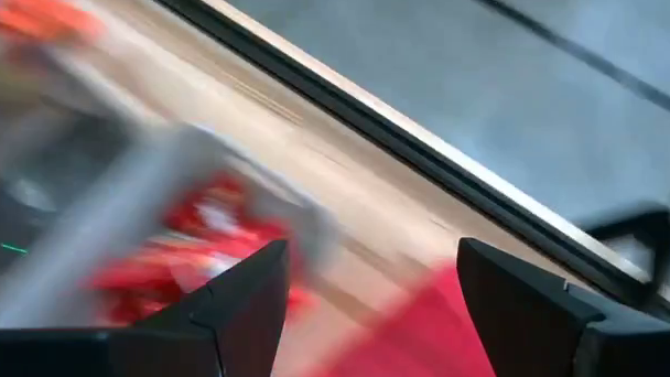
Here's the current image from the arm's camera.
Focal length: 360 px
Question: What's the front-to-back distance from the point at 322,163 to the point at 561,50, relative to the camera?
Answer: 117 centimetres

Question: Depth ordering question: the point at 201,163 in front of the point at 476,136 relative to the camera? Write 1 for yes and 0 for no.
Answer: 1

Question: So how far away from us is the point at 554,57 in this picture?
Answer: 148 centimetres

